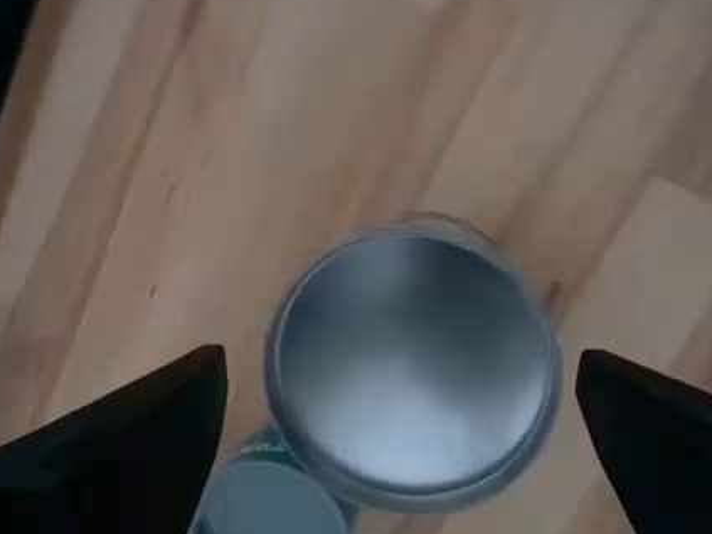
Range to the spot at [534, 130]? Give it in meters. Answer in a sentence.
The spot at [534, 130] appears at a camera distance of 0.201 meters.
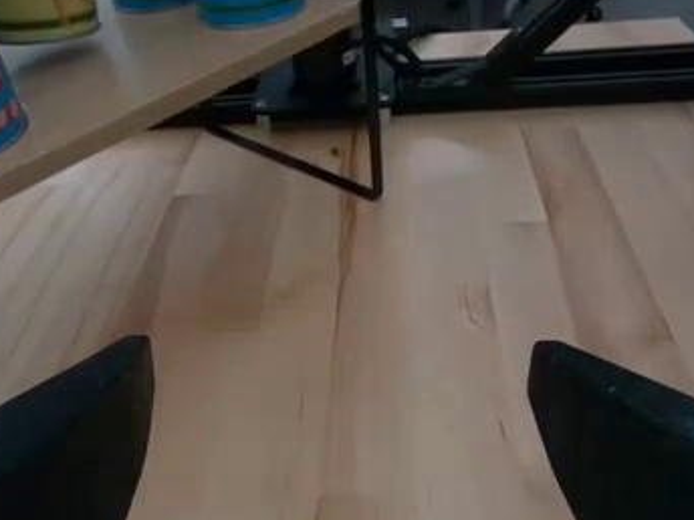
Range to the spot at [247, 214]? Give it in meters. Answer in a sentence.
The spot at [247, 214] appears at a camera distance of 0.487 meters.
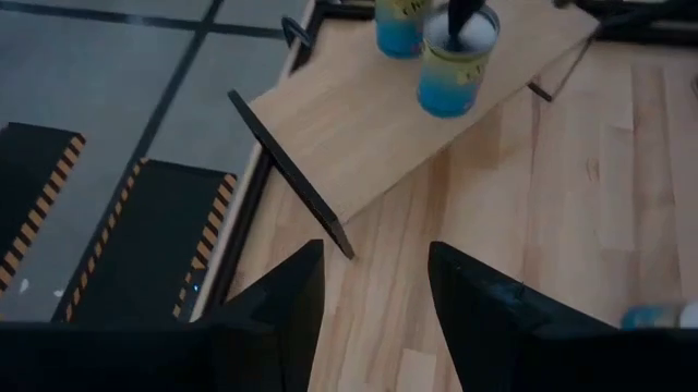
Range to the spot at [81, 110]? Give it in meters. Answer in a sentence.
The spot at [81, 110] appears at a camera distance of 1.723 meters.
